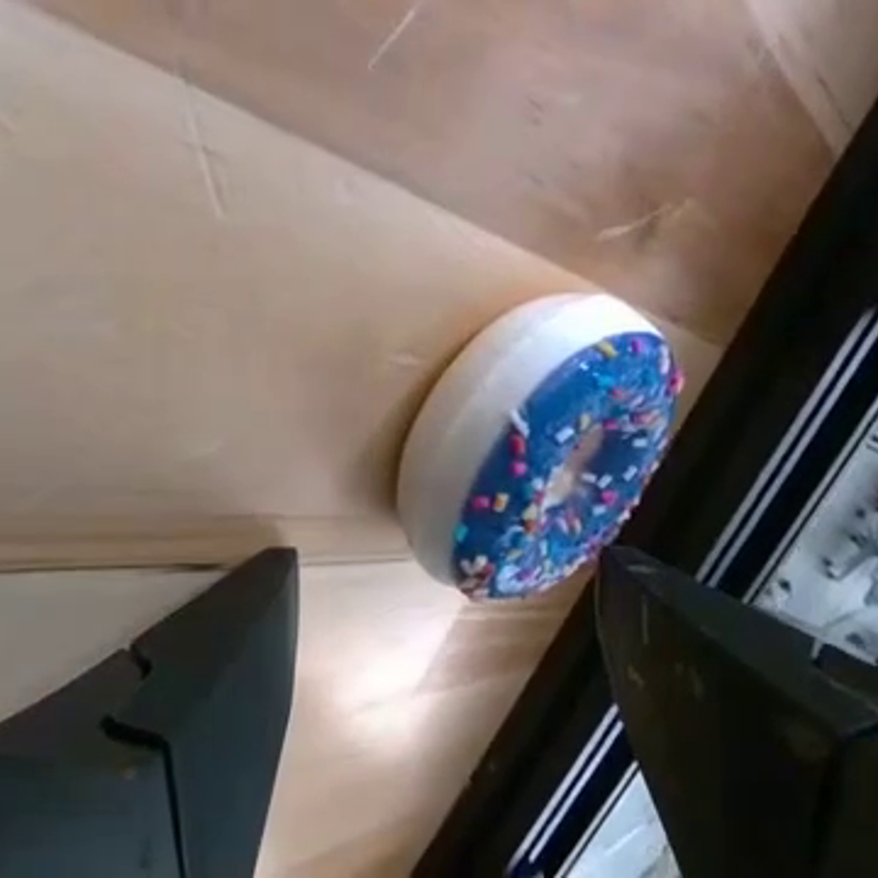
**tell me up or down in the wrist image to point at the blue-iced sprinkled donut
A: down
B: up**
B

**Lateral offset, tool tip to the blue-iced sprinkled donut?**
Right: 0.014 m.

**If the gripper moves 0.03 m in the direction it points, is it still short of the blue-iced sprinkled donut, or not?
A: No
B: Yes**
A

